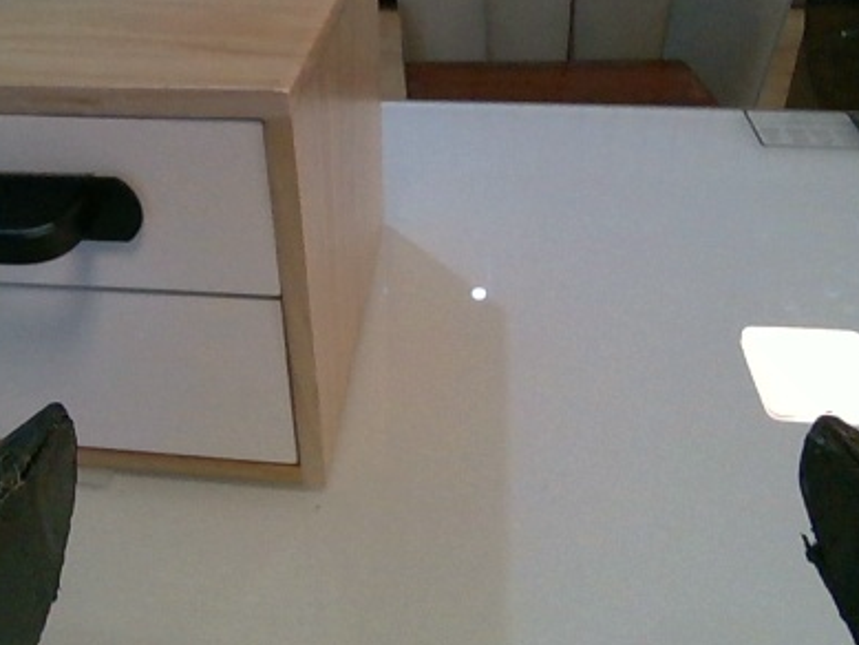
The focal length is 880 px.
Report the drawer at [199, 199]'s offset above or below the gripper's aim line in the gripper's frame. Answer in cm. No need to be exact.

down: 9 cm

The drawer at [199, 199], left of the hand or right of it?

left

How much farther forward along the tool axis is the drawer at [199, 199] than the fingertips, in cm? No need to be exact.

23 cm

